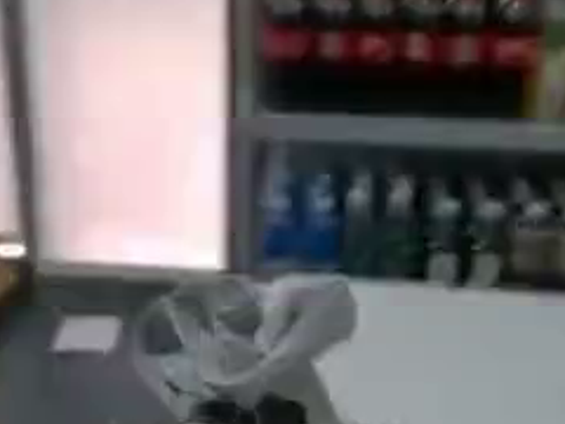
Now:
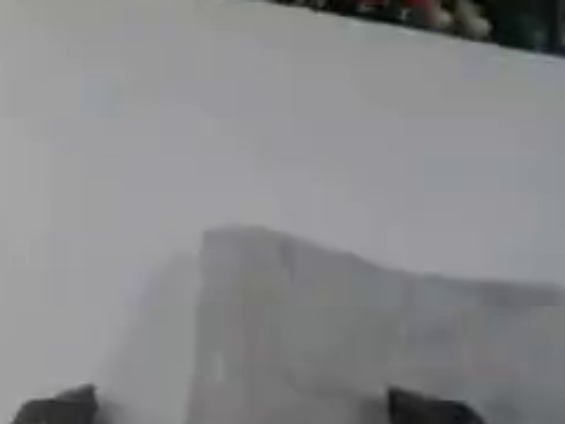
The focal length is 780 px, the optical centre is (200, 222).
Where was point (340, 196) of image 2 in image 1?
out of view
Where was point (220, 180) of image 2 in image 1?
out of view
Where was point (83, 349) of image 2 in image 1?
out of view
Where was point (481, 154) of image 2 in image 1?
out of view
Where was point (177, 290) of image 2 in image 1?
out of view
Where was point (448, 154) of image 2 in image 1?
out of view
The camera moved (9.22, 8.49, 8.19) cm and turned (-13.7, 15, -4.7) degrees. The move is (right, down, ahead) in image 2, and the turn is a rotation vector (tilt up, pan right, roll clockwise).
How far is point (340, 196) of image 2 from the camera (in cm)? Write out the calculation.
In image 1: out of view, so can't triangulate
Estimated depth ≈ 36.3 cm
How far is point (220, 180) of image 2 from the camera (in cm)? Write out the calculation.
In image 1: out of view, so can't triangulate
Estimated depth ≈ 35.5 cm
